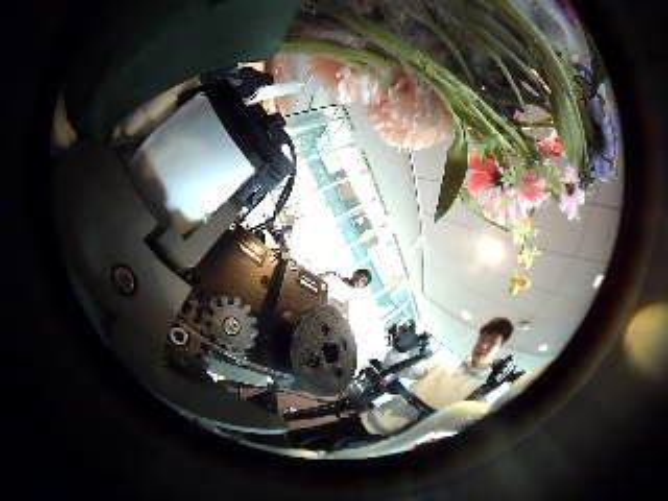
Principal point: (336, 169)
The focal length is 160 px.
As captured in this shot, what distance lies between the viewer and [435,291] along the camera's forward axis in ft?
7.470

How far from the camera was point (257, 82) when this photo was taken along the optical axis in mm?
2072

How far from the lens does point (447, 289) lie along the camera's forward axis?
1.937 meters

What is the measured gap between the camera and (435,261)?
214.8 centimetres

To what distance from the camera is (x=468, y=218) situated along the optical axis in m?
1.438

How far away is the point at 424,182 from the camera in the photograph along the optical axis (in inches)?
77.71

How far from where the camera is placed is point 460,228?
1579mm
